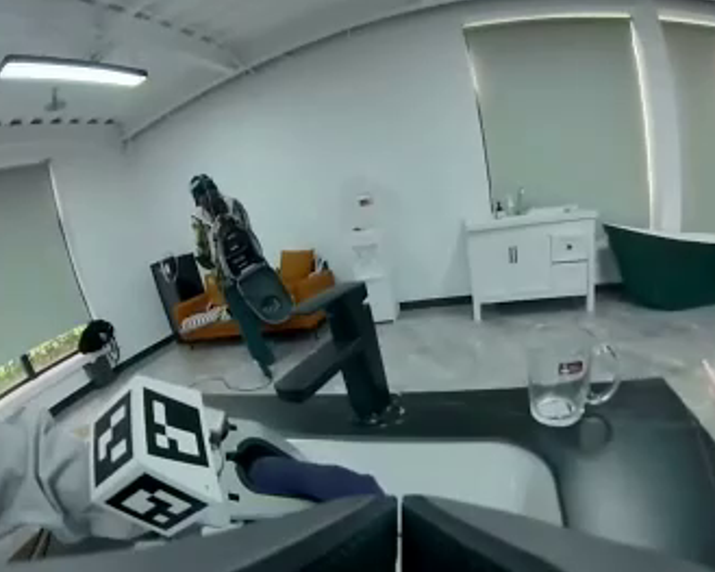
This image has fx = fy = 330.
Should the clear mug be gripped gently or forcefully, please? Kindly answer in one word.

Gently

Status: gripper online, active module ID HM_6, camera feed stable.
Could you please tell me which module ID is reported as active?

The active module is HM_6.

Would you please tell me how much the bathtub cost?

I can't tell from the photo.

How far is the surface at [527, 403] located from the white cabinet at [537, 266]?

Around 7.2 feet.

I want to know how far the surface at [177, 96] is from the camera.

Around 10.3 feet.

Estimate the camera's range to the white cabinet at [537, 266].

Around 7.3 feet.

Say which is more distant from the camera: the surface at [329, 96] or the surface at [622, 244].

The surface at [329, 96].

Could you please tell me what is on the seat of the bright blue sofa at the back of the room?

The sofa is orange, not blue.

